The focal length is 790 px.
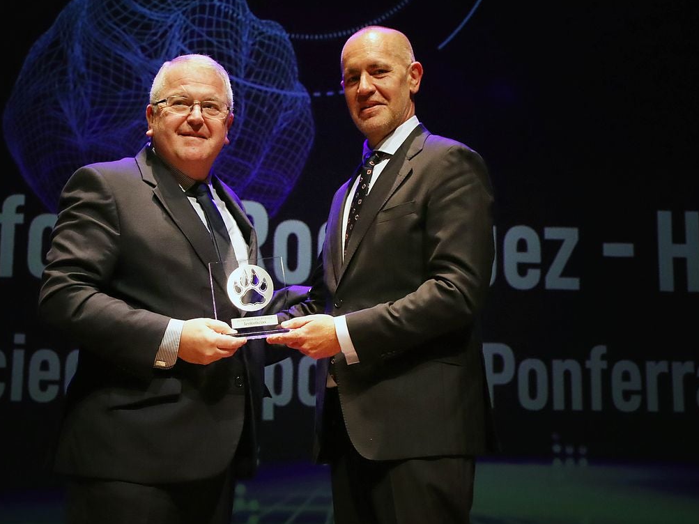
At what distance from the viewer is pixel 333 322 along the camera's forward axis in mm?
2208

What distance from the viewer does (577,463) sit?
14.4 feet

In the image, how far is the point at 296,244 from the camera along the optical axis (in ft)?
14.4

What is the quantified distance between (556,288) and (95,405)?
3008 mm

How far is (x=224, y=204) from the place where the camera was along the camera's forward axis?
2617 mm

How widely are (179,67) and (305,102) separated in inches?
78.3

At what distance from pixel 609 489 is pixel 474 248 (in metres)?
2.70

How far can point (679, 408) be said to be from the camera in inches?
178

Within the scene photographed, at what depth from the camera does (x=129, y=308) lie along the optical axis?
2.17 meters

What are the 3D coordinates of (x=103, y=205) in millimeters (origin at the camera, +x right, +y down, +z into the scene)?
(-704, -161, 2251)

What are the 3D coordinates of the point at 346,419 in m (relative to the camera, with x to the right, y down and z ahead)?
(-0.01, 0.44, 2.24)

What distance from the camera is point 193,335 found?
6.89 feet

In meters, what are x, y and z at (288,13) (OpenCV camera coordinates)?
(-0.35, -1.40, 4.48)

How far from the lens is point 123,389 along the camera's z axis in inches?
86.7

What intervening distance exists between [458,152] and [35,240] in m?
2.77

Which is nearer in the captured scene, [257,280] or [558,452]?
[257,280]

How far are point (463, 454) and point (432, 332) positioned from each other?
1.16 feet

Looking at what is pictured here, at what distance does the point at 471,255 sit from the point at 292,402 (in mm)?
2288

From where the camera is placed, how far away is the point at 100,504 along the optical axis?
2152 mm

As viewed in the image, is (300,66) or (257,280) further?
(300,66)

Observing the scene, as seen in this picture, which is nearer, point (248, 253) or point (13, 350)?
point (248, 253)
